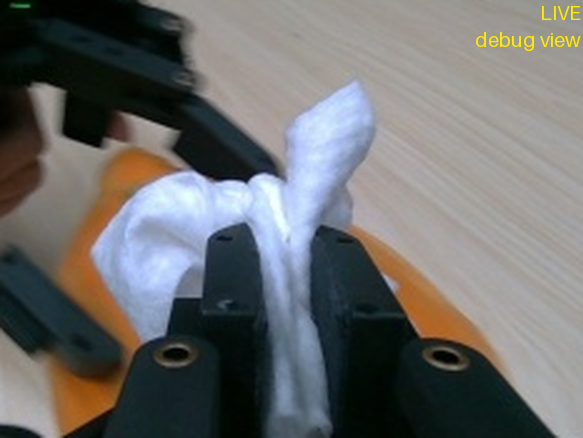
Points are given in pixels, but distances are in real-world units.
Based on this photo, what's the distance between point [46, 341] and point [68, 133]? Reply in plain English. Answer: It's about 98 mm.
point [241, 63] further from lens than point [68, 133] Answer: Yes
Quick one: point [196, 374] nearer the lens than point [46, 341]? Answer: Yes
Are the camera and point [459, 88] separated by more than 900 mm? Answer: No
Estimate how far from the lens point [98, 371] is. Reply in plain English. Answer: Roughly 106 mm.
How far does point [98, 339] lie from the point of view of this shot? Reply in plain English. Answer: Looks like 106 mm.
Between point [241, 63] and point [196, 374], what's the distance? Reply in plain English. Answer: It comes to 348 mm.
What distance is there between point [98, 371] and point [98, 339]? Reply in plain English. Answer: My estimate is 7 mm.
